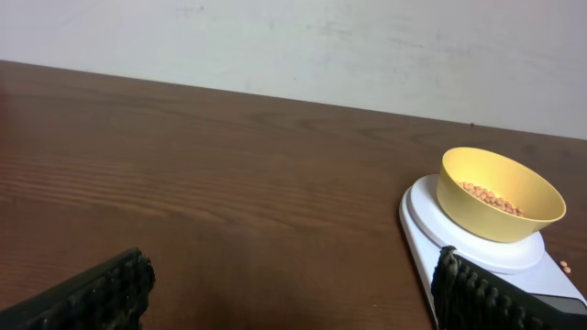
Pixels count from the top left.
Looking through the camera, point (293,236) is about 31.3 centimeters away.
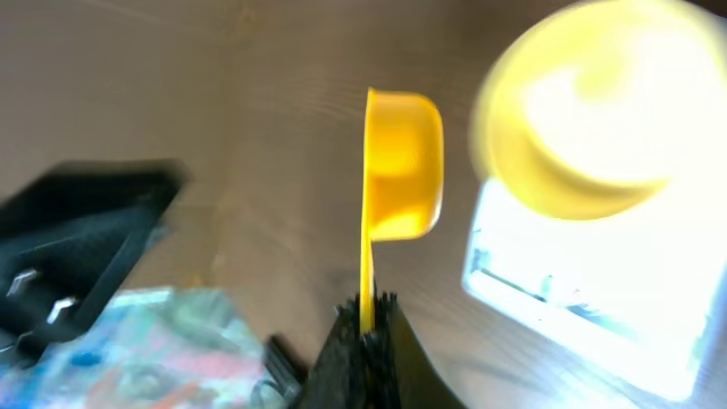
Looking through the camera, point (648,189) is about 19.6 centimeters away.
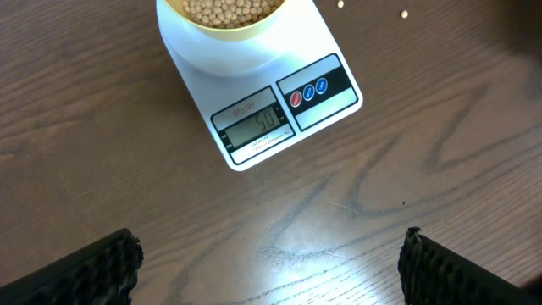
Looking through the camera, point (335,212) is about 28.4 centimeters away.
